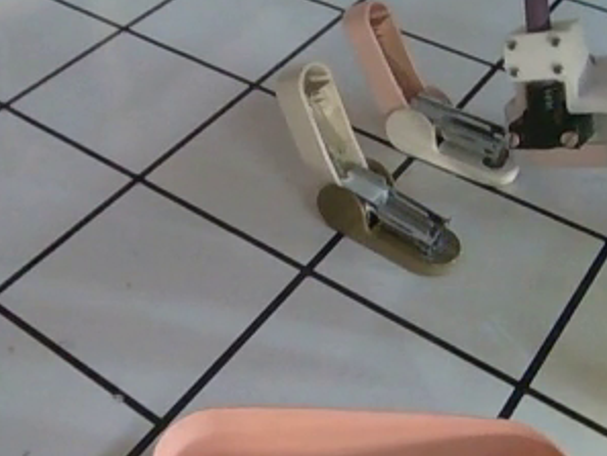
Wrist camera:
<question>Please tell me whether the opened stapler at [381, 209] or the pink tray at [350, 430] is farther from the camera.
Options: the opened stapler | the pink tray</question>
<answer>the opened stapler</answer>
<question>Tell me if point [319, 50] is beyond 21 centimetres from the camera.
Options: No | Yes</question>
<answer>Yes</answer>
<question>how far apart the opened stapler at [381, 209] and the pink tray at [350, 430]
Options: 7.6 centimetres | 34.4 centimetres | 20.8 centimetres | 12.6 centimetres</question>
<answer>12.6 centimetres</answer>
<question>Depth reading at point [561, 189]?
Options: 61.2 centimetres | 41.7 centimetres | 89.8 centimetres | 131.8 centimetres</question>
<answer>41.7 centimetres</answer>
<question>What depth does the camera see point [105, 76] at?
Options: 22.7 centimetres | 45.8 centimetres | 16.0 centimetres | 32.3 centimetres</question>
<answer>45.8 centimetres</answer>
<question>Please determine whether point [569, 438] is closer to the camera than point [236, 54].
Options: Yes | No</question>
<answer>Yes</answer>
